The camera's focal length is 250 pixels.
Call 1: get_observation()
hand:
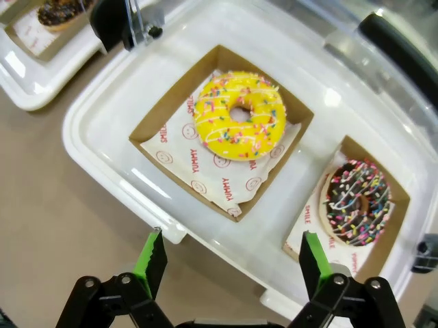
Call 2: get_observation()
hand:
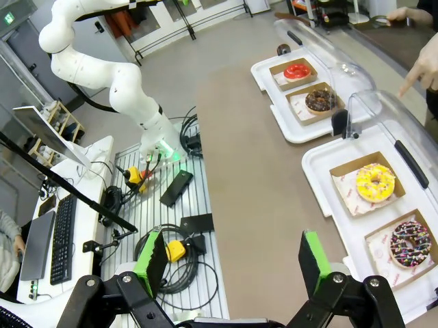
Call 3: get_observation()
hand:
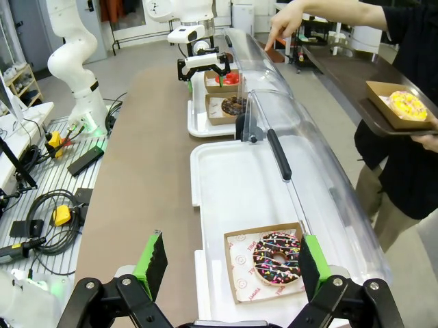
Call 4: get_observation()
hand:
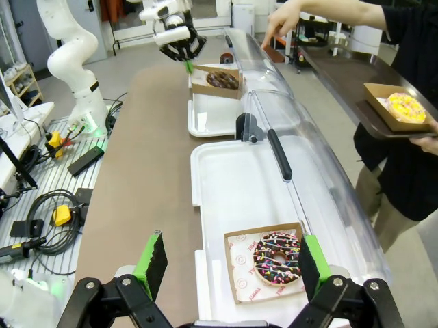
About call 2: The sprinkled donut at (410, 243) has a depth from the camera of 0.359 m.
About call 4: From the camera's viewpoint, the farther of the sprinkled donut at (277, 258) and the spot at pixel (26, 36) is the spot at pixel (26, 36).
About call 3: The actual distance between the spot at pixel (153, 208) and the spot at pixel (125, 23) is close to 4.317 m.
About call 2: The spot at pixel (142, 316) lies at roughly 0.077 m from the camera.
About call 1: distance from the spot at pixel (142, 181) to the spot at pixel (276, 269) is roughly 0.165 m
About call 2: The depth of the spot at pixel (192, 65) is 3.047 m.
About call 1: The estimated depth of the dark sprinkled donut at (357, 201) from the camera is 0.225 m.
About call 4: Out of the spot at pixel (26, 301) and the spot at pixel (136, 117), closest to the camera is the spot at pixel (26, 301).
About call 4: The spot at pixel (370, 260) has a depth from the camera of 0.377 m.
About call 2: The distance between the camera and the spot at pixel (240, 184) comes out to 0.642 m.
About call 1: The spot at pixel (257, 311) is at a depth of 0.239 m.
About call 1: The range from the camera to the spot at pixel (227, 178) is 0.252 m.
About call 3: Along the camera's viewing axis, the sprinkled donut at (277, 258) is 0.389 m out.
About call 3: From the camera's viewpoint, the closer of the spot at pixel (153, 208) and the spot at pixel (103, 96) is the spot at pixel (153, 208).
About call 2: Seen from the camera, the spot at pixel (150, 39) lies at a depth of 3.843 m.
